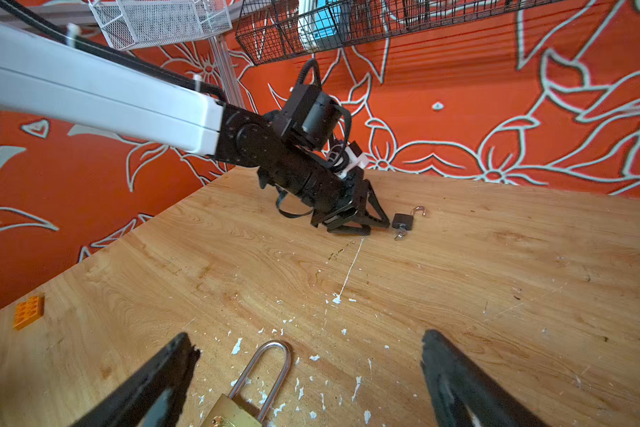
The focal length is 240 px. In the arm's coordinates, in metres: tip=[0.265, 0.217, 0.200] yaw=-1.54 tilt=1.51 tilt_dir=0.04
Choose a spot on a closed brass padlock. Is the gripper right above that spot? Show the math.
Closed brass padlock: pixel (248, 388)
Going straight down, the gripper lands: below the picture
Offset right in the picture ≈ -0.104 m
Offset up in the picture ≈ 0.077 m
Picture right, in the arm's axes = (cos(yaw), sin(yaw)) = (cos(-1.54), sin(-1.54)) = (0.031, -1.000)
Picture up, in the arm's axes = (-sin(yaw), cos(yaw)) = (1.000, 0.031)
Move = offset right × picture right + offset up × picture up = -0.104 × (0.031, -1.000) + 0.077 × (1.000, 0.031) = (0.074, 0.106) m
Goal = tip + move = (0.265, 0.217) + (0.074, 0.106) = (0.339, 0.323) m
Distance to move = √(0.074² + 0.106²) = 0.129 m
Lined up (within 0.02 m)? 0.129 ≥ 0.02, so no
